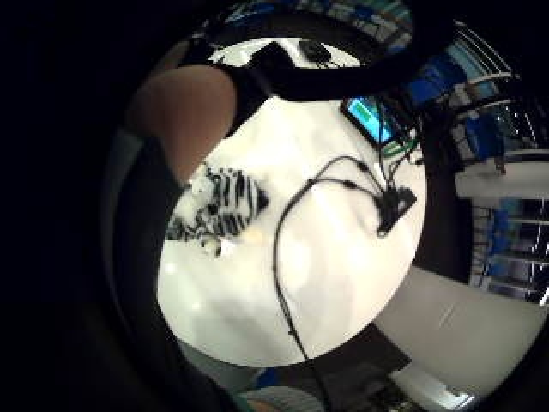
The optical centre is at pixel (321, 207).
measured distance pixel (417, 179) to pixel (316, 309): 38.9 cm.
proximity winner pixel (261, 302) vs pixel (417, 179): Pixel (261, 302).
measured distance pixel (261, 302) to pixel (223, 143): 29.9 cm.
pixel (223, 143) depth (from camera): 19.5 cm.
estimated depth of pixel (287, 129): 22.8 cm.
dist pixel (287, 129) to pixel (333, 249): 23.5 cm.
